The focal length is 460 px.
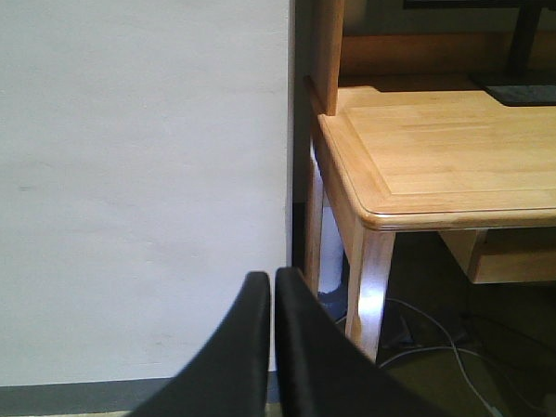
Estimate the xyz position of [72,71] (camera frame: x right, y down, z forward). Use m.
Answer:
(-0.306, -0.204, 0.678)

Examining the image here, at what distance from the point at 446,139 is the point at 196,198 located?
42.2 centimetres

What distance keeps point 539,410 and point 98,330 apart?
1.038 metres

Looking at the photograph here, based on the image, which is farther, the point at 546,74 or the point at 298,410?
the point at 546,74

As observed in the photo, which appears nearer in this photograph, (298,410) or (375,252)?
(298,410)

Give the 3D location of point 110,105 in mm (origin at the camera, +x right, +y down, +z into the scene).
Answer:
(-261, -161, 712)

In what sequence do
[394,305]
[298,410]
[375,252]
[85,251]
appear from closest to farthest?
[298,410] < [375,252] < [85,251] < [394,305]

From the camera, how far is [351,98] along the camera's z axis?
0.820 m

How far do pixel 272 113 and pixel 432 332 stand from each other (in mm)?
906

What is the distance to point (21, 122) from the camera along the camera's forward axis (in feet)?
2.347

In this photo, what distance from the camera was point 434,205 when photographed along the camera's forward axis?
0.526 meters

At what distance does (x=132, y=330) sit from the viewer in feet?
3.214

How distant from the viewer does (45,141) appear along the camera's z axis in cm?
73.7

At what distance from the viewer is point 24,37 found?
2.120 feet

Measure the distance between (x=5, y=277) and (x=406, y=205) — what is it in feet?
2.506

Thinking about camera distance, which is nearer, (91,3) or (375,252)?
(375,252)

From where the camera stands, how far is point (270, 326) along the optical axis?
0.326ft

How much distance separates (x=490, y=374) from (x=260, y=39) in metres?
1.048

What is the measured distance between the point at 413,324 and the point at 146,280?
82.2 cm

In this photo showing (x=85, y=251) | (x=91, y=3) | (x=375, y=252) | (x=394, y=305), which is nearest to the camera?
(x=375, y=252)

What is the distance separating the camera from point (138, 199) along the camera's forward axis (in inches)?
31.76

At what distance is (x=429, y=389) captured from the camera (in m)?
1.187

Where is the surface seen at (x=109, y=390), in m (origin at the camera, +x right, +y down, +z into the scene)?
(-0.385, 0.415, 1.074)
